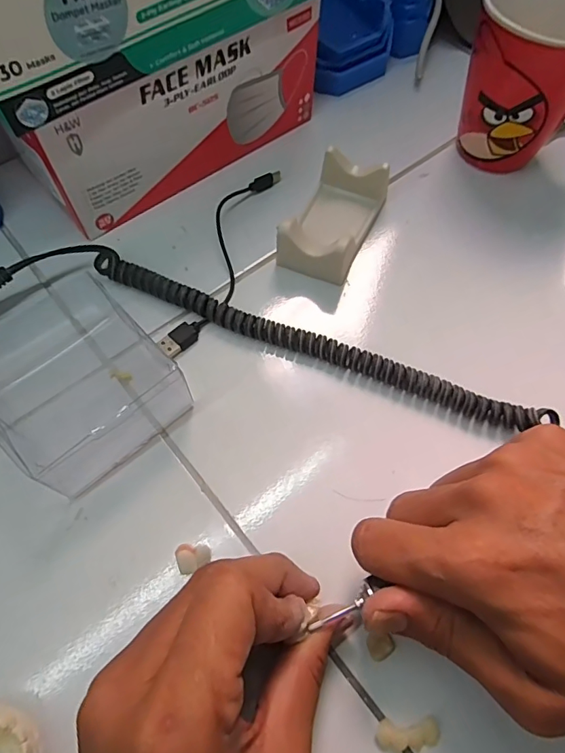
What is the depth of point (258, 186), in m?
0.30
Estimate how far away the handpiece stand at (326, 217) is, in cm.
30.6
